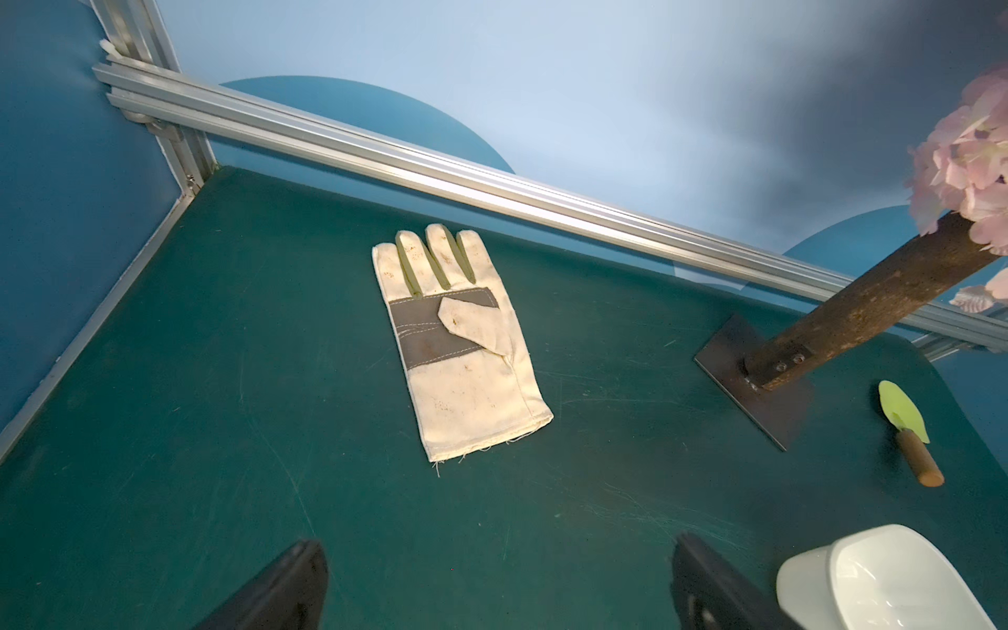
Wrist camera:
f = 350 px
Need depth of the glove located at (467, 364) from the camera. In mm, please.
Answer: 347 mm
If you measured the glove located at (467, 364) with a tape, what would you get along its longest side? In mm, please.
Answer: 240 mm
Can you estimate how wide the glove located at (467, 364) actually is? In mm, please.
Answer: 127 mm
